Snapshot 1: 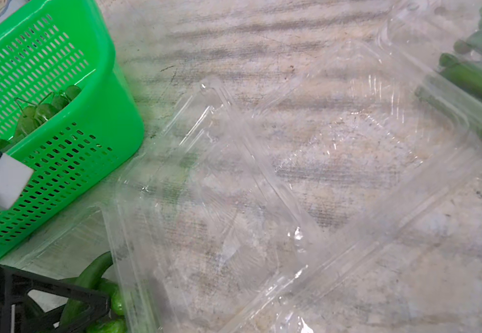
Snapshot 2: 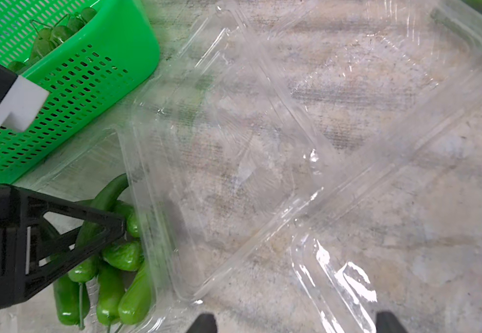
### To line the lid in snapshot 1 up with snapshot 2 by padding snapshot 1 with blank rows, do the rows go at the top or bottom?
Bottom.

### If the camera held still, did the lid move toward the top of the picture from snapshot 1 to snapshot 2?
Yes.

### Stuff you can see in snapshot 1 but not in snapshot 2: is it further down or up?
Up.

